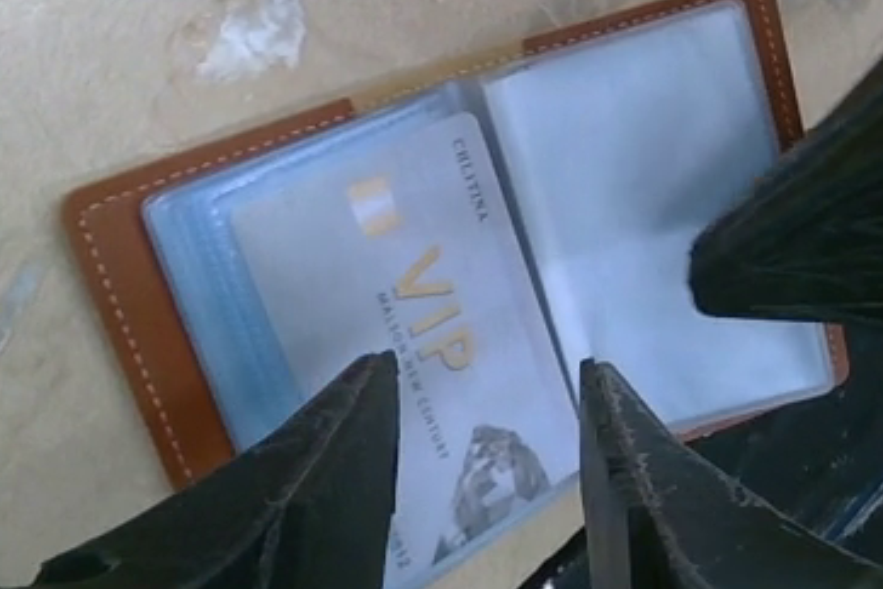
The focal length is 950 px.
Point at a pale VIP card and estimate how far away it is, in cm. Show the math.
Pixel: (389, 250)
Edge pixels: (348, 158), (497, 530)
Apparent size = sqrt((497 - 348)^2 + (530 - 158)^2) = 401 px
Physical size: about 8.6 cm
Distance = focal length * physical size / apparent size = 950 * 8.6 / 401 = 20.4 cm
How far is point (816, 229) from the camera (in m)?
0.167
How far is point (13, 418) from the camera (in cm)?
16.2
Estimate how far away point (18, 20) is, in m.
0.159
